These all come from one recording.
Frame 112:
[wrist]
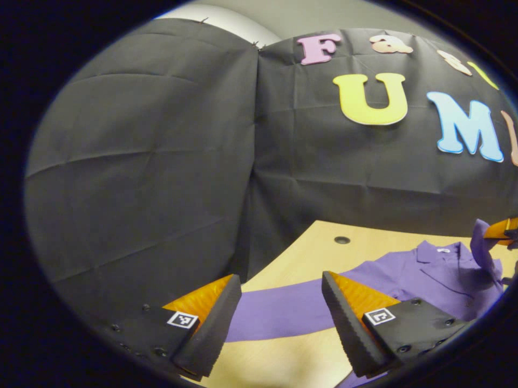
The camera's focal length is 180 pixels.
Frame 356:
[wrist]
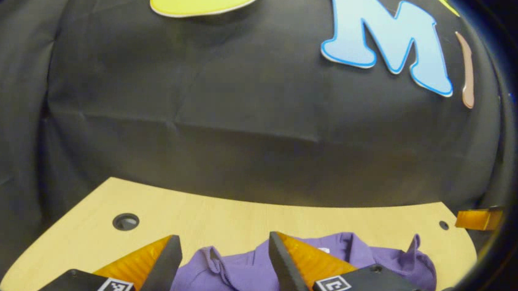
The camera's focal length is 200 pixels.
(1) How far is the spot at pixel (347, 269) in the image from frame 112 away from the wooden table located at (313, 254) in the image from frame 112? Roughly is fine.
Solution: Close to 12 cm.
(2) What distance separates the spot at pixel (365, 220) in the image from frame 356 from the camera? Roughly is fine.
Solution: Roughly 41 cm.
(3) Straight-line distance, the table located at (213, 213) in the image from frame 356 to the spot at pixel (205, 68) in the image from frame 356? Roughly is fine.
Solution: Estimated: 33 cm.
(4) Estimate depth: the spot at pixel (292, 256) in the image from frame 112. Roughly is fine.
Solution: Depth: 44 cm.
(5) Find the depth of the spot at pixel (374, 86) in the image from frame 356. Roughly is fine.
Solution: Maybe 34 cm.
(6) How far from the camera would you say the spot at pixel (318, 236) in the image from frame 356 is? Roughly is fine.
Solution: About 36 cm from the camera.
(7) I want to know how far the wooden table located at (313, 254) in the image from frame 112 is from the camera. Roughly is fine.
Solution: Approximately 44 cm.
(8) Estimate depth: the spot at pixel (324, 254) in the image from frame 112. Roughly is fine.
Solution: That's 43 cm.
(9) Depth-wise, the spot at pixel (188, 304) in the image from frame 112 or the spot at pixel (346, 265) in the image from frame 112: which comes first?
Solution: That would be the spot at pixel (188, 304) in the image from frame 112.
